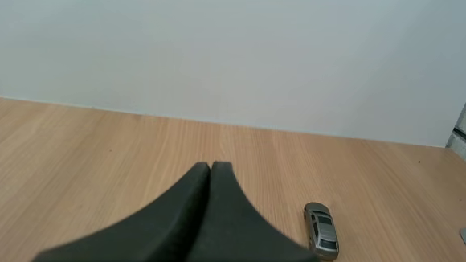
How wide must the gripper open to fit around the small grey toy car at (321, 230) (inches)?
The small grey toy car at (321, 230) measures 1.1 in across.
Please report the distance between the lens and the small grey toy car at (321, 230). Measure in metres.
Measured from the camera, the small grey toy car at (321, 230) is 0.304 m away.
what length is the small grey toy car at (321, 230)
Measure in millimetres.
Judging from the image, the small grey toy car at (321, 230) is about 61 mm long.
